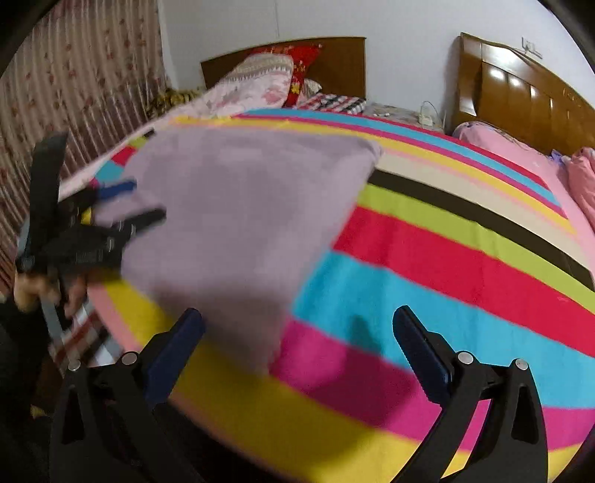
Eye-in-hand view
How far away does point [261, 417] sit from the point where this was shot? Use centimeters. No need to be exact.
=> ~10 cm
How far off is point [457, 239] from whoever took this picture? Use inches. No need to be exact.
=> ~7 in
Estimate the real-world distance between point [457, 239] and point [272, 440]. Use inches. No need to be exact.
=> ~8 in
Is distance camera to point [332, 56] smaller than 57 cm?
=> no
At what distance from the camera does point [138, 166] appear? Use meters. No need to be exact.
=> ~0.23 m
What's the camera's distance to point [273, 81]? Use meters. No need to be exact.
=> ~1.00 m
